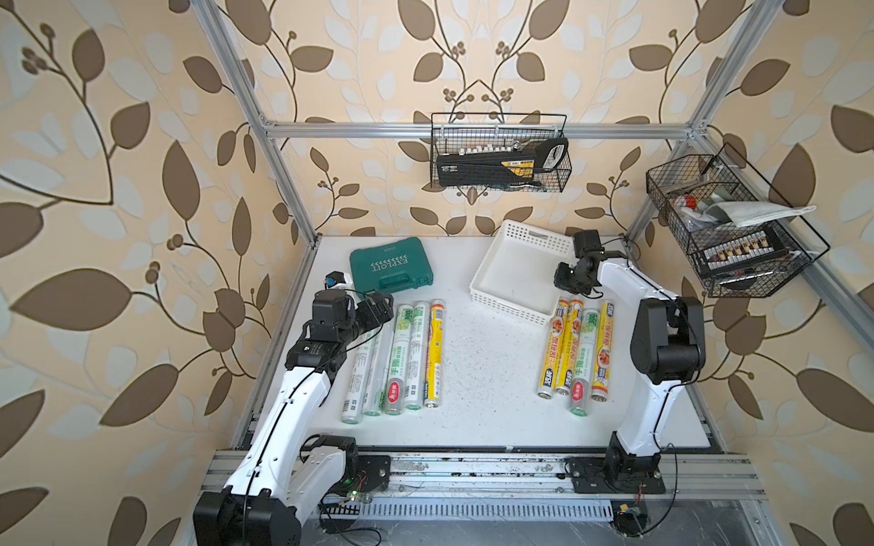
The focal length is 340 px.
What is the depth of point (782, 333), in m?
0.703
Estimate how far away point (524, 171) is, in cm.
84.6
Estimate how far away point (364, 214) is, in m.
1.187
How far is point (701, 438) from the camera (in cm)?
79.8
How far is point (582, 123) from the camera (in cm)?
92.6
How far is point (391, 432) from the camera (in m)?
0.825
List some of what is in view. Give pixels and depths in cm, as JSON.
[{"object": "white paper sheet", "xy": [741, 213], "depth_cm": 64.8}, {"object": "black bit set holder", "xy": [767, 243], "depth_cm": 66.1}]
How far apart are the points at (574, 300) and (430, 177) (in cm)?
56.2
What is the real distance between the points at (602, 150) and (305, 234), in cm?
103.1
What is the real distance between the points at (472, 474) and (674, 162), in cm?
90.0
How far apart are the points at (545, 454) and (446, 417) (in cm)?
24.5
